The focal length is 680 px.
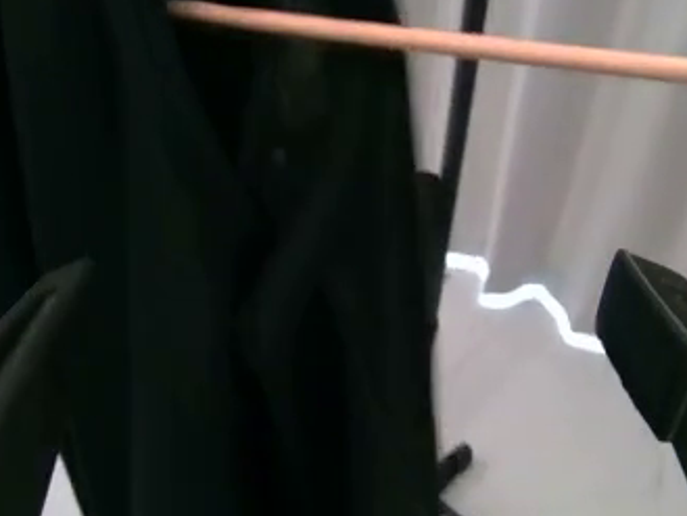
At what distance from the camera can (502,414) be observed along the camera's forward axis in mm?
1363

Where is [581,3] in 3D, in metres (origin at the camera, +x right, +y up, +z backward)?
(0.367, 0.394, -1.088)

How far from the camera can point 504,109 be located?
1.30m

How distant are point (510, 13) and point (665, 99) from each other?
291 millimetres

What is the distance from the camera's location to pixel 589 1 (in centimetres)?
108.0

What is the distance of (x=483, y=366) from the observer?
1.44 m

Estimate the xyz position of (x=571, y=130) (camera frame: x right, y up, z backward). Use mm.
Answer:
(399, 224, -1230)

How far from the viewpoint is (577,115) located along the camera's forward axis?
1203mm

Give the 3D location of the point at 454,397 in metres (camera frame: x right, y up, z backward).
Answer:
(0.225, -0.287, -1.393)

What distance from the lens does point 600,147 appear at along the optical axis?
3.951 ft

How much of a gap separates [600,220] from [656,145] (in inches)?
7.61

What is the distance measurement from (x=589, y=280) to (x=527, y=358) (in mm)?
208

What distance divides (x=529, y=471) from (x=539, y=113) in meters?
0.66

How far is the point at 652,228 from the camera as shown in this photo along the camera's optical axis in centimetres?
121.4

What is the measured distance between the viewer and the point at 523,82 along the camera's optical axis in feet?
4.05

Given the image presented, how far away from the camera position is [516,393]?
139.1 centimetres
